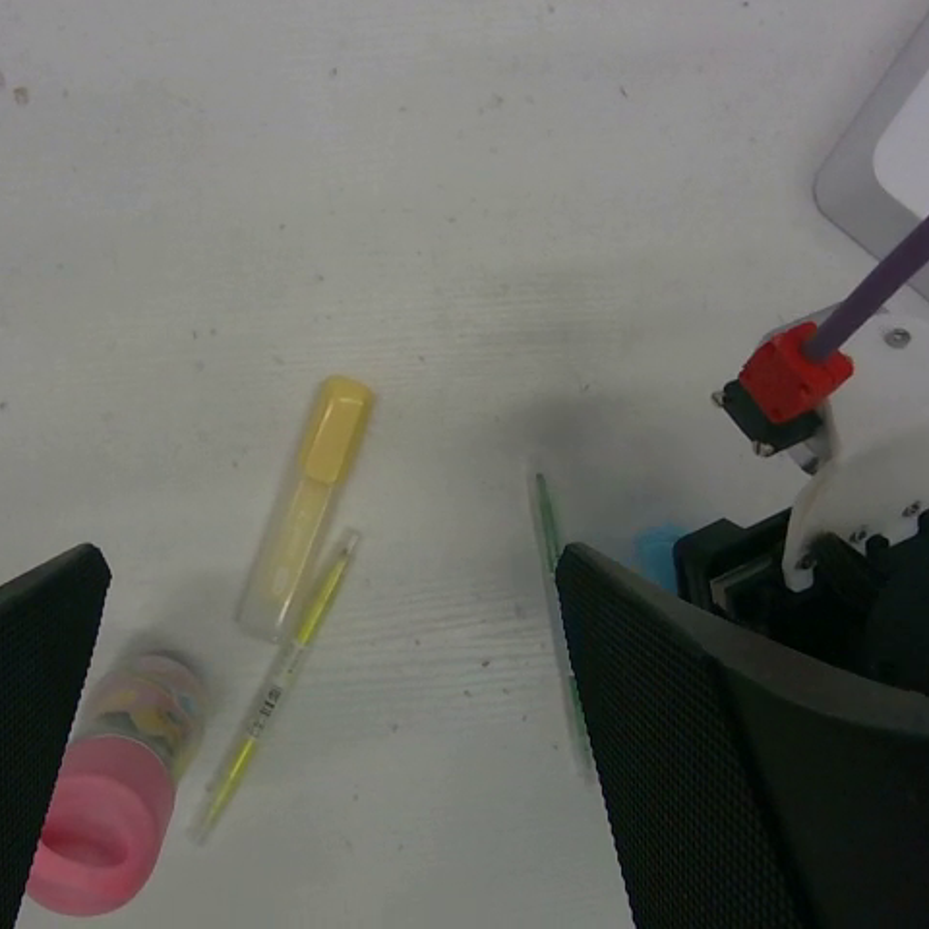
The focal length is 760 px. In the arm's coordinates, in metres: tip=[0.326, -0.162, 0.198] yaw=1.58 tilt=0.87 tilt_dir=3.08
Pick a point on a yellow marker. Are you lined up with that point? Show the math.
Yellow marker: at (306, 504)
Where the gripper would land if it went straight down: (304, 537)
Offset right in the picture ≈ 0.001 m
Offset up in the picture ≈ 0.015 m
Picture right, in the arm's axes = (cos(yaw), sin(yaw)) = (cos(1.58), sin(1.58)) = (-0.009, 1.000)
Picture up, in the arm's axes = (-sin(yaw), cos(yaw)) = (-1.000, -0.009)
Move = offset right × picture right + offset up × picture up = 0.001 × (-0.009, 1.000) + 0.015 × (-1.000, -0.009) = (-0.015, 0.001) m
New position = tip + move = (0.326, -0.162) + (-0.015, 0.001) = (0.311, -0.161) m
Distance to move = √((-0.015)² + 0.001²) = 0.015 m
Lined up (within 0.02 m)? 0.015 < 0.02, so yes
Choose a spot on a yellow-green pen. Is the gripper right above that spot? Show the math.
Yellow-green pen: at (275, 682)
Where the gripper would land if it went straight down: (304, 537)
Offset right in the picture ≈ -0.013 m
Offset up in the picture ≈ -0.062 m
Picture right, in the arm's axes = (cos(yaw), sin(yaw)) = (cos(1.58), sin(1.58)) = (-0.009, 1.000)
Picture up, in the arm's axes = (-sin(yaw), cos(yaw)) = (-1.000, -0.009)
Move = offset right × picture right + offset up × picture up = -0.013 × (-0.009, 1.000) + (-0.062) × (-1.000, -0.009) = (0.062, -0.012) m
New position = tip + move = (0.326, -0.162) + (0.062, -0.012) = (0.388, -0.174) m
Distance to move = √(0.062² + (-0.012)²) = 0.063 m
Lined up (within 0.02 m)? 0.063 ≥ 0.02, so no
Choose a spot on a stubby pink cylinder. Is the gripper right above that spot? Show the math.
Stubby pink cylinder: at (111, 811)
Where the gripper would land if it went straight down: (304, 537)
Offset right in the picture ≈ -0.056 m
Offset up in the picture ≈ -0.068 m
Picture right, in the arm's axes = (cos(yaw), sin(yaw)) = (cos(1.58), sin(1.58)) = (-0.009, 1.000)
Picture up, in the arm's axes = (-sin(yaw), cos(yaw)) = (-1.000, -0.009)
Move = offset right × picture right + offset up × picture up = -0.056 × (-0.009, 1.000) + (-0.068) × (-1.000, -0.009) = (0.069, -0.055) m
New position = tip + move = (0.326, -0.162) + (0.069, -0.055) = (0.395, -0.217) m
Distance to move = √(0.069² + (-0.055)²) = 0.088 m
Lined up (within 0.02 m)? 0.088 ≥ 0.02, so no
